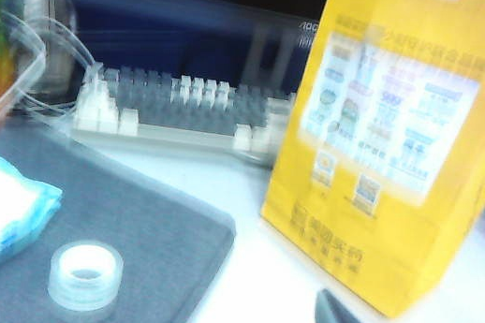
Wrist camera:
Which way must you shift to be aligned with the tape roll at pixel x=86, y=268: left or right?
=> Left.
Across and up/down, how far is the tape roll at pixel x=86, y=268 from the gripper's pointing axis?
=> Left by 62 mm and down by 138 mm.
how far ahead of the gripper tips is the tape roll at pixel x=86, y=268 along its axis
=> Approximately 133 mm.
